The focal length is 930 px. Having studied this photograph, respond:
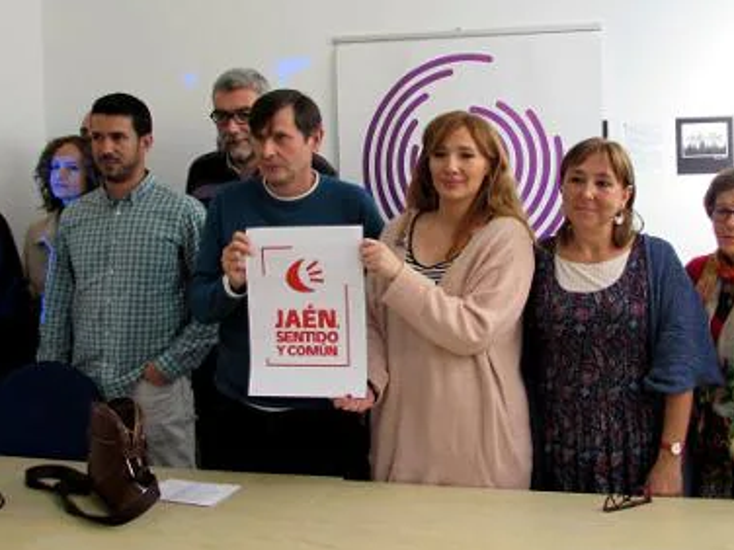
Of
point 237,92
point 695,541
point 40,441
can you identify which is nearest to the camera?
point 695,541

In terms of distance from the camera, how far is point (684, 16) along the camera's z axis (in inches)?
145

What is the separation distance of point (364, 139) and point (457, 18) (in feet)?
2.15

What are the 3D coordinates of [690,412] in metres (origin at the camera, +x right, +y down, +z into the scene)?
(0.76, 0.32, 2.14)

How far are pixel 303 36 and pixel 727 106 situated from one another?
1.84 m

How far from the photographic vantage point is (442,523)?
192 cm

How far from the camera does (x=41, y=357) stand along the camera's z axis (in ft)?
10.0

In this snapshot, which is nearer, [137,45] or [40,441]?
[40,441]

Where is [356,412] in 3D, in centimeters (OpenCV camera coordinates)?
(-3, 36, 242)

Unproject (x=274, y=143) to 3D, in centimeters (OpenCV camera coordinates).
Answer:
(-23, -33, 236)

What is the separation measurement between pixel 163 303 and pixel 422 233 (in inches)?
38.2

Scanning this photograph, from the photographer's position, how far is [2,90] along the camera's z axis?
166 inches

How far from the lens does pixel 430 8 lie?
3958mm

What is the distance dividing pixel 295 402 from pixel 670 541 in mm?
1025

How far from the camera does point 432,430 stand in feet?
7.15

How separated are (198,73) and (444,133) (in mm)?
2358

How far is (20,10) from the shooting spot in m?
4.37

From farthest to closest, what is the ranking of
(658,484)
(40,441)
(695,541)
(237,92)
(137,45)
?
(137,45) → (237,92) → (40,441) → (658,484) → (695,541)

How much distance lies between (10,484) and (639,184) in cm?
264

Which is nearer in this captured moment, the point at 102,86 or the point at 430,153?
the point at 430,153

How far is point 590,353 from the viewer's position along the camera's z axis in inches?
83.4

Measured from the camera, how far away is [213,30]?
4.24 meters

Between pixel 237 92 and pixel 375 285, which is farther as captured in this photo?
pixel 237 92
